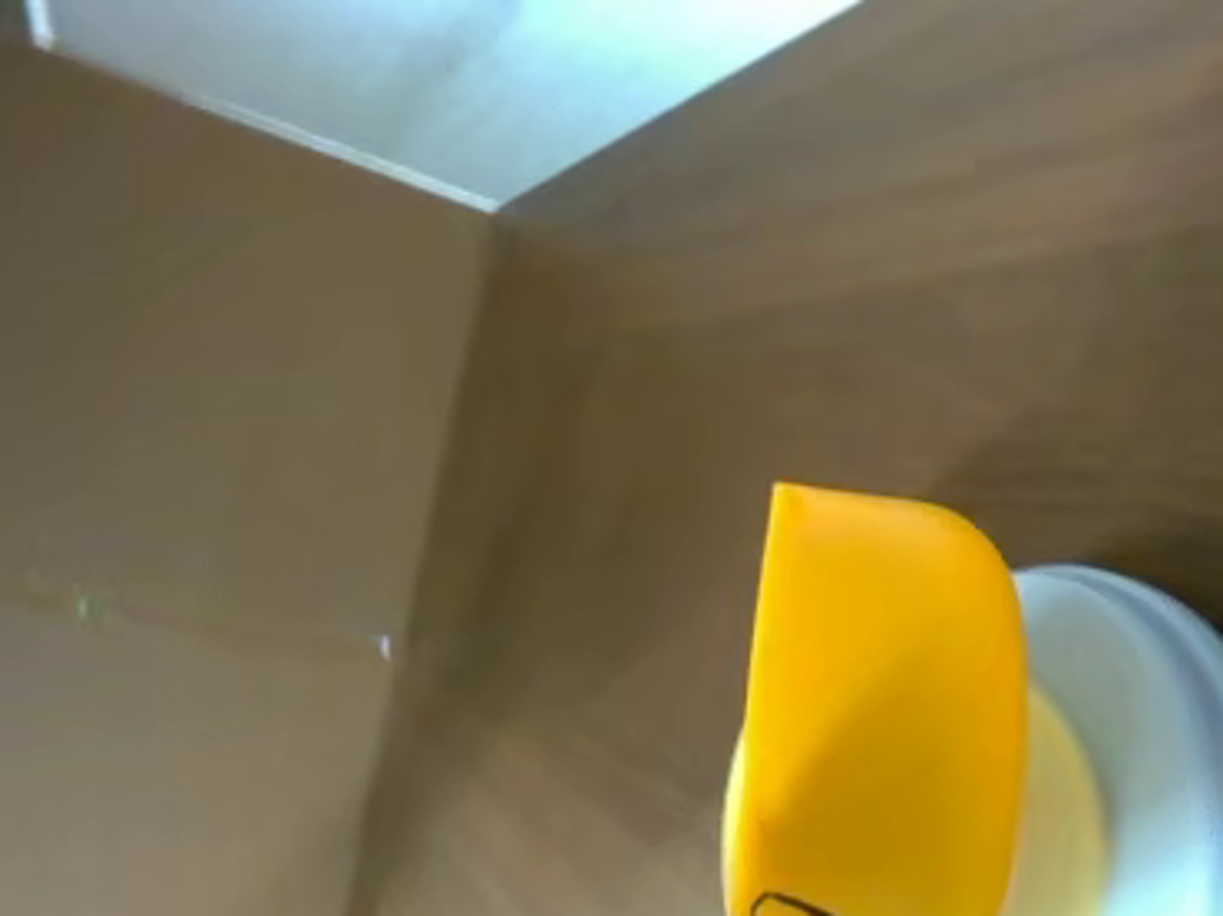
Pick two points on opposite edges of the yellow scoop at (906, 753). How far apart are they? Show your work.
Real size ≈ 2.9 cm
Endpoints: (745, 730), (1020, 770)
Size in pixels = √((1020 - 745)² + (770 - 730)²) = 278 px
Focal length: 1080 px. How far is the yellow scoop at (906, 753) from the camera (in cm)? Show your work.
Distance from the camera = focal length · real size / size in pixels = 1080 · 2.9 / 278 = 11.3 cm
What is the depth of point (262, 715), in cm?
95.0
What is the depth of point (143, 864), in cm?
91.5
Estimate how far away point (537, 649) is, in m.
0.714
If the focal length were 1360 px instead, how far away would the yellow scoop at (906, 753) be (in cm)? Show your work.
Distance from the camera = focal length · real size / size in pixels = 1360 · 2.9 / 278 = 14.2 cm
